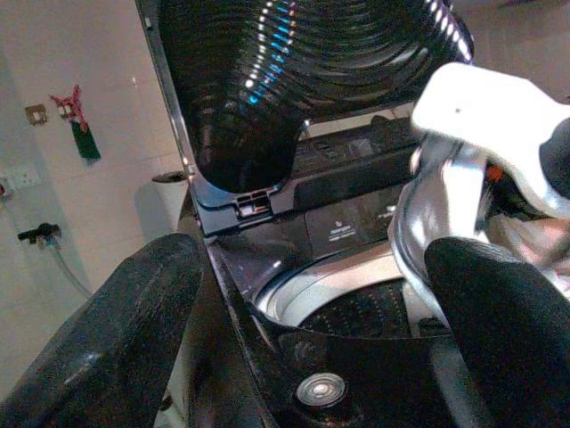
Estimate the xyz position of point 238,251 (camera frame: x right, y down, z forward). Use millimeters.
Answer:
(-66, 46, 469)

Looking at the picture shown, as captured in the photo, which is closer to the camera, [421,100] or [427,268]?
[427,268]

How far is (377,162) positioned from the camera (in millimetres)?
545

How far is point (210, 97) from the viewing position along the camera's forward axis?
452 millimetres

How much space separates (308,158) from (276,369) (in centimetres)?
38.6

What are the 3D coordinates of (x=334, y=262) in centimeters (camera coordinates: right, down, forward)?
(7.1, 7.3, 56.3)

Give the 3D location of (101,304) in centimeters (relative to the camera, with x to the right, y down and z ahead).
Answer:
(-3.4, 1.6, 6.6)

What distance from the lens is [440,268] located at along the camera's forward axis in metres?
0.099

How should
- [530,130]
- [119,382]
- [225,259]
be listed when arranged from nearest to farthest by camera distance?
[119,382], [530,130], [225,259]

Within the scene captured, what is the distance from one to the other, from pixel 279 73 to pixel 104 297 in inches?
17.16

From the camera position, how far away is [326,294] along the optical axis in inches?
22.93

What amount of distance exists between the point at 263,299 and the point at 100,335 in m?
0.410

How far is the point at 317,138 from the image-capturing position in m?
0.581

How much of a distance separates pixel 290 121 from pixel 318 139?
113 millimetres

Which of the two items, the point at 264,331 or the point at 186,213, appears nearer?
the point at 264,331

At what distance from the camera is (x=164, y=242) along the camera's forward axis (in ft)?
0.294

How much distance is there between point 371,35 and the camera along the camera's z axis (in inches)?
19.34

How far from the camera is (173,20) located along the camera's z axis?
0.458 metres

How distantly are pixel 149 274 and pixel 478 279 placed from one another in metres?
0.072

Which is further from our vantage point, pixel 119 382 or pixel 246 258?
pixel 246 258

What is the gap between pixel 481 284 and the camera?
0.263ft

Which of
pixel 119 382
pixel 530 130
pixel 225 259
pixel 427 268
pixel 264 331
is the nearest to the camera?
pixel 119 382

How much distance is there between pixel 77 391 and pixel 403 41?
560 millimetres
